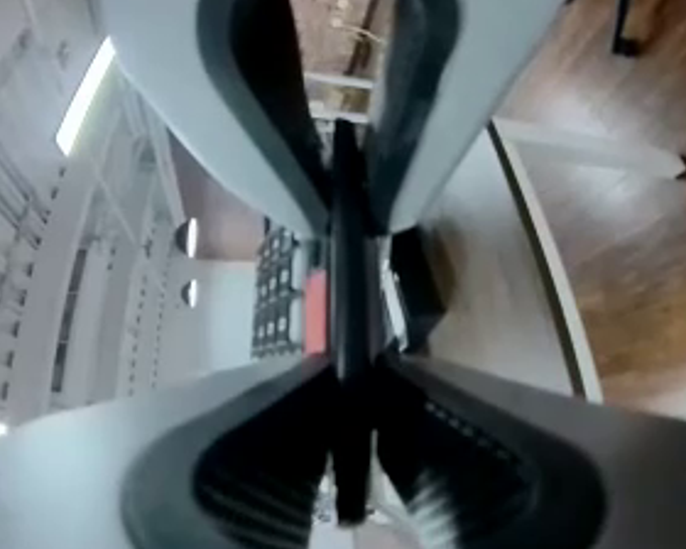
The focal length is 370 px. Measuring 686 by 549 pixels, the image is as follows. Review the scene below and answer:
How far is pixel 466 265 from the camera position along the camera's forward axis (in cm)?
65.6

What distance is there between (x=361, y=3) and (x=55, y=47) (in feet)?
9.185

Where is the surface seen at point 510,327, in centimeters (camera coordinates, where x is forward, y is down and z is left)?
(54.3, 8.7, -25.3)

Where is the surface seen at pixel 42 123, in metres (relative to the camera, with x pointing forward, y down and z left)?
(2.330, -1.091, 2.464)

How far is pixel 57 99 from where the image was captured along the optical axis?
2.444 m

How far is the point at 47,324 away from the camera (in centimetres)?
247.1

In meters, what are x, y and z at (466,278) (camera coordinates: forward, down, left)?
(0.657, 0.012, -0.223)

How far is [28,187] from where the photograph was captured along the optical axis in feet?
7.566

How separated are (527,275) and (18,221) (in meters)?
3.239

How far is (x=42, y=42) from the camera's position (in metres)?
1.626

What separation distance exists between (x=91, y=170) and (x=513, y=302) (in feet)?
12.024

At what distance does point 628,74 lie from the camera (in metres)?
0.987

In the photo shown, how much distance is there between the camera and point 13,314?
232.1 centimetres

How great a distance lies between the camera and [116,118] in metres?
3.271

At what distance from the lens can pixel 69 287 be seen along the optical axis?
9.919 feet

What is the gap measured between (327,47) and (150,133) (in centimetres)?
256.6
